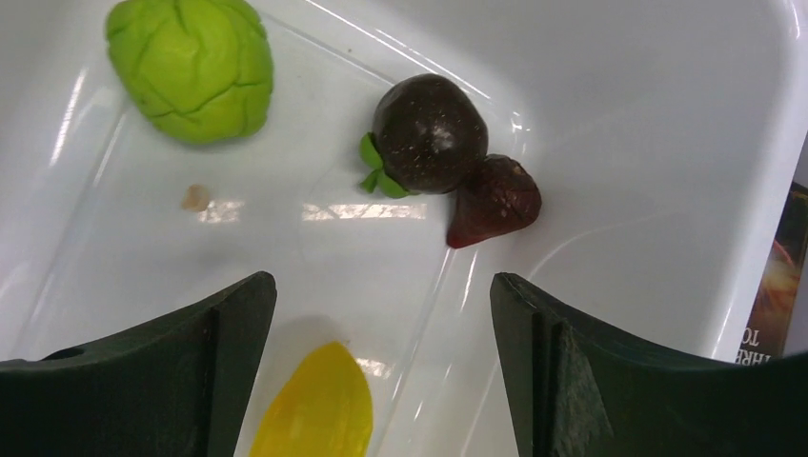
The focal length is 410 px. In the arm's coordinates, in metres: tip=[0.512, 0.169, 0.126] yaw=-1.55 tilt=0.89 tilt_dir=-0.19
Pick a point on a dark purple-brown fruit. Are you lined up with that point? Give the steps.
Dark purple-brown fruit: at (430, 130)
Spot straight below the gripper: (343, 259)
Gap right in the image ≈ 0.034 m
Gap up in the image ≈ 0.065 m
Image right, in the arm's axes = (cos(yaw), sin(yaw)) = (cos(-1.55), sin(-1.55)) = (0.021, -1.000)
Image up, in the arm's axes = (-sin(yaw), cos(yaw)) = (1.000, 0.021)
Move = gap right × image right + gap up × image up = 0.034 × (0.021, -1.000) + 0.065 × (1.000, 0.021) = (0.066, -0.033) m
Goal = tip + move = (0.512, 0.169) + (0.066, -0.033) = (0.578, 0.136) m
Length of the move = √(0.066² + (-0.033)²) = 0.074 m
Lined up (within 0.02 m)? 0.074 ≥ 0.02, so no
